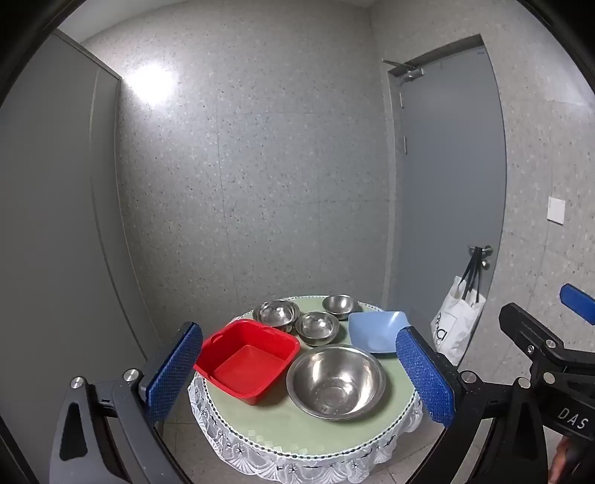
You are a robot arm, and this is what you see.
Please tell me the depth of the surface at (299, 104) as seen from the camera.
Approximately 1.528 meters.
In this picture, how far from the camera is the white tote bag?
1.110 meters from the camera.
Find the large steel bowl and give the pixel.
(337, 382)
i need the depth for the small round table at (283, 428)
Somewhere near 0.564 meters.
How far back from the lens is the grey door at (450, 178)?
It's 1.119 meters away.
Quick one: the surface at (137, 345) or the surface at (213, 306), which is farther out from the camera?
The surface at (213, 306) is deeper.
